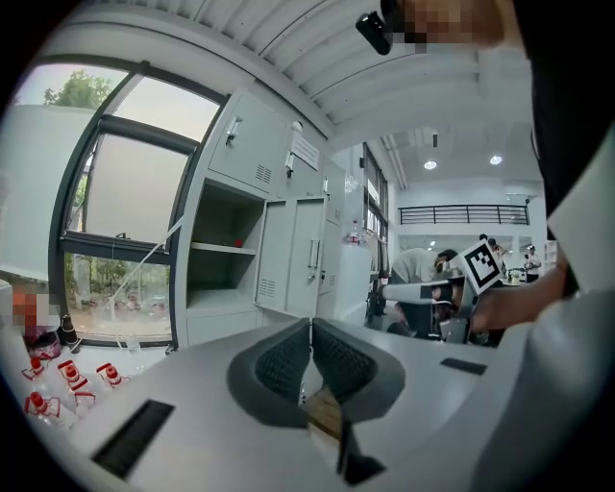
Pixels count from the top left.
[INFO] the spot at pixel column 412, row 154 range from camera: 4.061 m
[INFO] direct distance the spot at pixel column 205, row 327–the spot at pixel column 335, row 363: 0.509 m
[INFO] distance from camera to the door at column 297, row 254: 0.495 m
